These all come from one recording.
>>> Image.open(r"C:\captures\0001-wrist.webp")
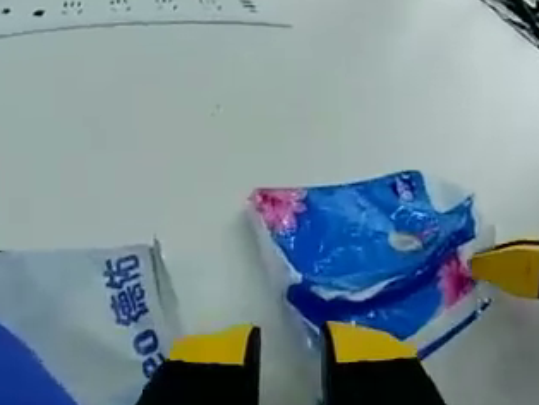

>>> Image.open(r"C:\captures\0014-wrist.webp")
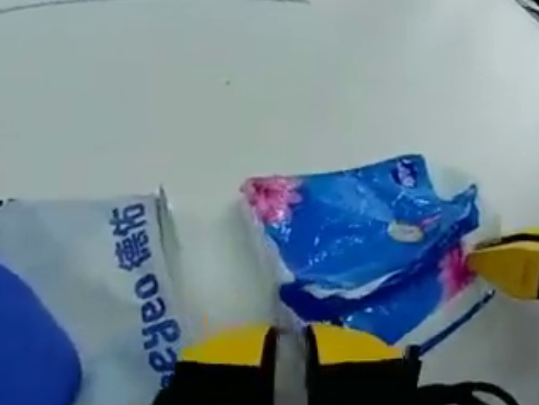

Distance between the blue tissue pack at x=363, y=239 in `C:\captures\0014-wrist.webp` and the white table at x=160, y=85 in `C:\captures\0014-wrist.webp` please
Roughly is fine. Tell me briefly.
I get 147mm.
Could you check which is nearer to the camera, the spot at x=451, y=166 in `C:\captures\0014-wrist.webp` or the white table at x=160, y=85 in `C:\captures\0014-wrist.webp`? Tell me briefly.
Closer: the white table at x=160, y=85 in `C:\captures\0014-wrist.webp`
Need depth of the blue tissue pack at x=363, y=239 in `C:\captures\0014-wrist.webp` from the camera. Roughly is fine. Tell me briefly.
Roughly 166mm from the viewpoint.
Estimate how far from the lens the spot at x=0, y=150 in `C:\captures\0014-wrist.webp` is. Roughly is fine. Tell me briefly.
It's 153mm away.
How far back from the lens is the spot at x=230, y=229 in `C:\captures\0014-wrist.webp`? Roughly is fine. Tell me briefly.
Its depth is about 172mm.
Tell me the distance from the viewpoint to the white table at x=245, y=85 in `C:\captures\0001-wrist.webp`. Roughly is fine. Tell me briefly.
Maybe 246mm.
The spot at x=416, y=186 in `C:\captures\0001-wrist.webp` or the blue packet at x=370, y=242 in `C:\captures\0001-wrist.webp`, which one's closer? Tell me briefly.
The blue packet at x=370, y=242 in `C:\captures\0001-wrist.webp` is in front.
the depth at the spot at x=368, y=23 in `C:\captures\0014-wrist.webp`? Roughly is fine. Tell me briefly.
Looks like 325mm.
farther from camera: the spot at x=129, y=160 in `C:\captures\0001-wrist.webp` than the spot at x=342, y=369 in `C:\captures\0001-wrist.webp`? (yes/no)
Yes.
